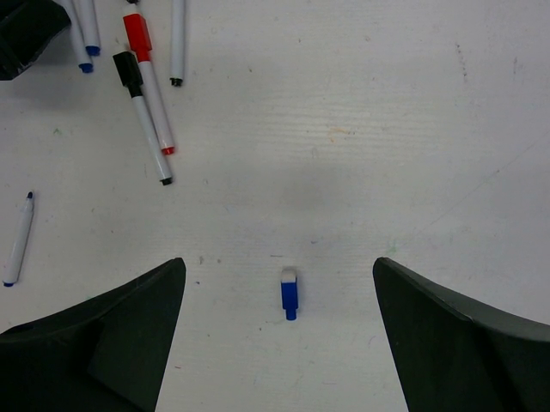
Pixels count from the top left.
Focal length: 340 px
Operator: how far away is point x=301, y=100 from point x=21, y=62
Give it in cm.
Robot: Roughly 18.2 cm
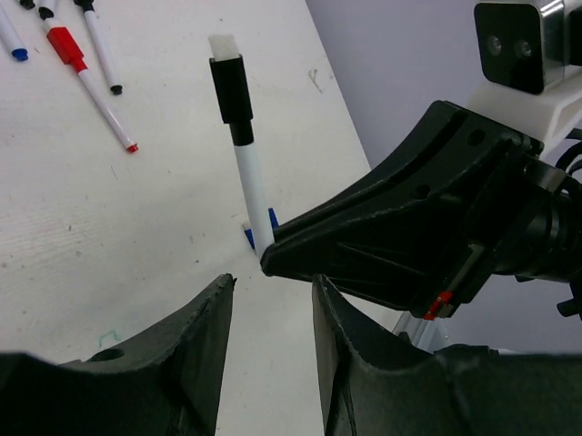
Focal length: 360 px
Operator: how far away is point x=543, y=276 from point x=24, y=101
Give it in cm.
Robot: Roughly 35.3 cm
